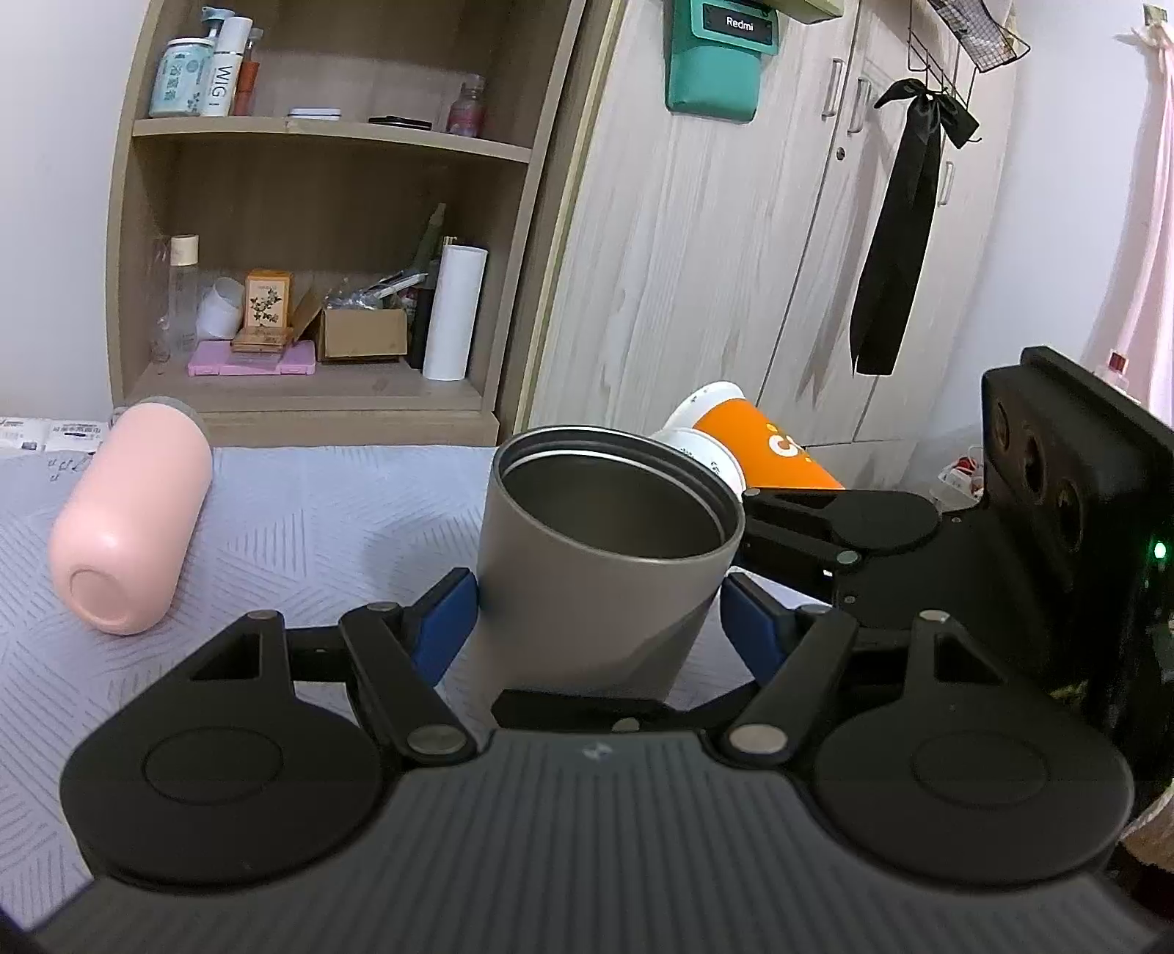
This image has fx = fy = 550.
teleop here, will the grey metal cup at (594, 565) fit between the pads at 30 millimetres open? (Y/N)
N
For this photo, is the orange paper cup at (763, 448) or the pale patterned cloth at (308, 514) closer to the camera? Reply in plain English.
Of the pale patterned cloth at (308, 514) and the orange paper cup at (763, 448), the one nearer the lens is the pale patterned cloth.
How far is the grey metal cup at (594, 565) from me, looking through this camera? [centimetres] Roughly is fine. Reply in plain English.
The grey metal cup at (594, 565) has a depth from the camera of 12 centimetres.
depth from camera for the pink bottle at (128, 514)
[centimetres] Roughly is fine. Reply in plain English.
The distance from the camera to the pink bottle at (128, 514) is 14 centimetres.
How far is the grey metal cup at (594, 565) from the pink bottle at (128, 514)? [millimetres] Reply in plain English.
Going straight from the grey metal cup at (594, 565) to the pink bottle at (128, 514) covers 171 millimetres.
